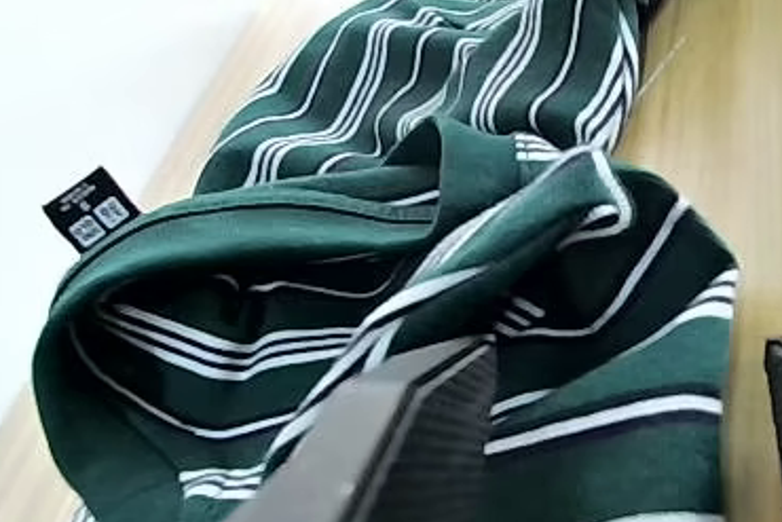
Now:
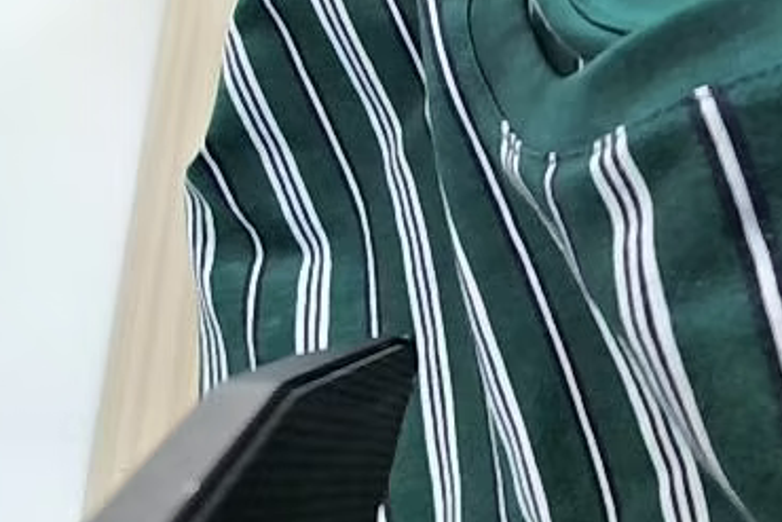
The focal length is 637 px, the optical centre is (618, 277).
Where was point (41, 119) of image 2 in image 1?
[29, 162]
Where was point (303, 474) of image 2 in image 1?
on the gripper
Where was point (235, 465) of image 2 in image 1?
on the gripper
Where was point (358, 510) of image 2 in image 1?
on the gripper
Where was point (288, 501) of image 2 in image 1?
on the gripper
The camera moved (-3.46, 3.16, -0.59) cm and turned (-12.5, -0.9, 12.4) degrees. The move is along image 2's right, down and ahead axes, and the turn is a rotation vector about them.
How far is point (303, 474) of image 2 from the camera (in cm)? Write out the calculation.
In image 1: it moves with the camera, so can't triangulate
Depth by eye ≈ 7.1 cm
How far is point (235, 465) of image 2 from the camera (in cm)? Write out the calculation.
In image 1: it moves with the camera, so can't triangulate
Depth by eye ≈ 6.2 cm
